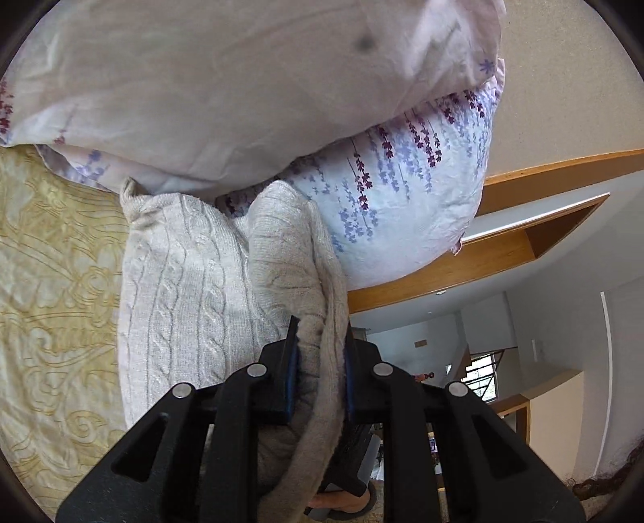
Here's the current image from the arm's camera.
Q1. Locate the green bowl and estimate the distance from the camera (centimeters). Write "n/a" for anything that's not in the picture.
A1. n/a

Q2. Locate the wooden headboard with one point. Write "n/a" for anything that's not in the picture.
A2. x=463, y=262

Q3. the depth at the surface at x=139, y=93?
A3. 6.9 cm.

